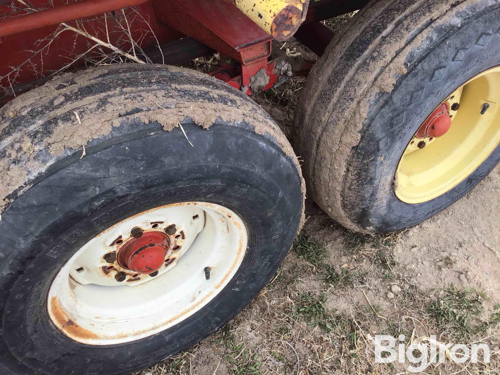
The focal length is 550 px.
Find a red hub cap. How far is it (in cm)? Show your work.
Pixel: (144, 252)
Edges: (119, 264), (169, 241)
Size in the image = sqrt((169 - 119)**2 + (264 - 241)**2) = 55 px
Physical size ~ 10.1 cm
Depth = focal length * physical size / size in the image = 550 * 10.1 / 55 = 101.0 cm
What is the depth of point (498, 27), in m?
1.020
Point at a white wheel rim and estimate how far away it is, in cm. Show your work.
Pixel: (147, 295)
Edges: (53, 322), (245, 227)
Size in the image = sqrt((245 - 53)**2 + (322 - 227)**2) = 214 px
Physical size ~ 41.6 cm
Depth = focal length * physical size / size in the image = 550 * 41.6 / 214 = 106.9 cm
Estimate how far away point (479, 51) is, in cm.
102.1
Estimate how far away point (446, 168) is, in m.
1.313
